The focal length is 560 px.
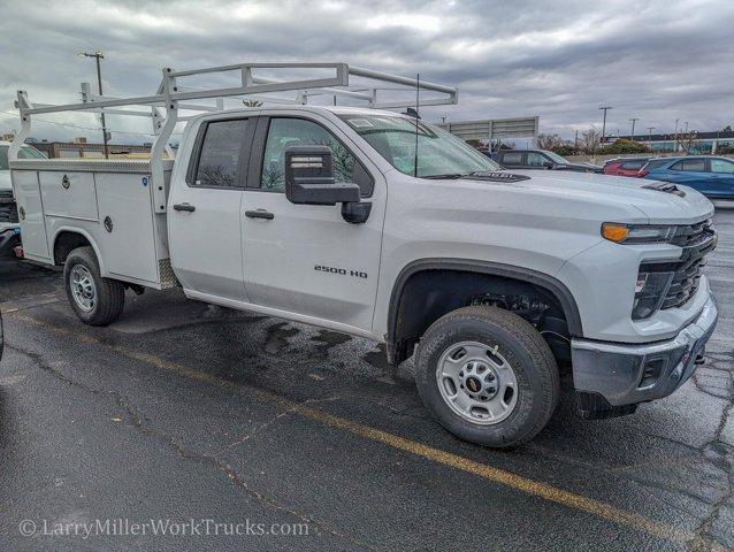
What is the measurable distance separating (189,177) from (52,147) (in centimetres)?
3163

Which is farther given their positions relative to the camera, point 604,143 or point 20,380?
point 604,143

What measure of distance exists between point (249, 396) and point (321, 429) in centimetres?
79

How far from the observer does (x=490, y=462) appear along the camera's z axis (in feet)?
10.8

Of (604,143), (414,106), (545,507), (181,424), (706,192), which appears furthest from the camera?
(604,143)

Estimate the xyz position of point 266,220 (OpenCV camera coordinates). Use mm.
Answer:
(-738, -409, 4129)

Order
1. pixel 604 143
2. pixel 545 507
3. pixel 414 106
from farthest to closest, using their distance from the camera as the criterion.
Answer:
pixel 604 143, pixel 414 106, pixel 545 507

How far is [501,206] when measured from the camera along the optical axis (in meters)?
3.13

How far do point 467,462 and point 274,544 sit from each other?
122cm

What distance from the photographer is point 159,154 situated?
4914 mm

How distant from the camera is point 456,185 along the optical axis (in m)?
3.34

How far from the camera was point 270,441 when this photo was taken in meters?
3.55

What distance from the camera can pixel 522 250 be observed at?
304 cm

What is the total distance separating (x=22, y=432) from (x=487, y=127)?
1137 cm

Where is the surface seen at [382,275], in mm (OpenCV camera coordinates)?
(100, -4, 3629)

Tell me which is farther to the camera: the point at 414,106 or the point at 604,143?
the point at 604,143

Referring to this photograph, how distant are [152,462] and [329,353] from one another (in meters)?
2.12

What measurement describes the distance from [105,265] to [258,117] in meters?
2.35

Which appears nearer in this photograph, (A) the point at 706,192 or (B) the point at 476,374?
(B) the point at 476,374

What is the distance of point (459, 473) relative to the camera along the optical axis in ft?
10.4

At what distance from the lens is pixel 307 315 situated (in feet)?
13.8

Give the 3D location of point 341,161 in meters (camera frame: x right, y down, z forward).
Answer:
(-0.18, -0.78, 3.84)

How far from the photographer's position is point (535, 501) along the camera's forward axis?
292 cm
